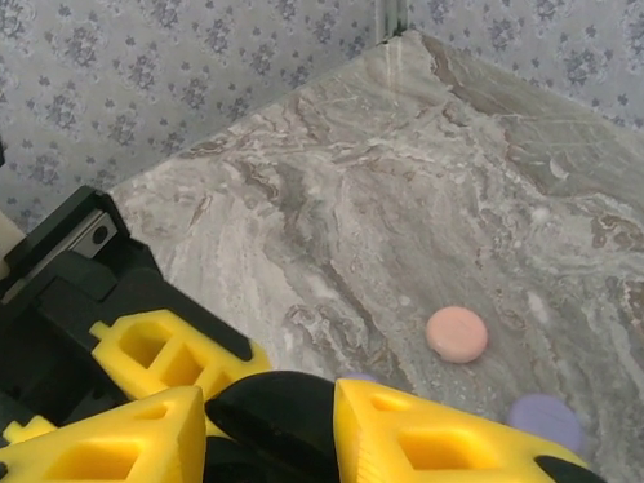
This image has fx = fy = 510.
### To head to the lavender disc @ 546,422, should the flat round pale pink disc @ 456,333 move down or up in the image?
down

### Is the gripper to the left or right of the flat round pale pink disc @ 456,333 in the image?
left

### gripper needs to avoid the lavender disc @ 546,422 — move left or right?
left

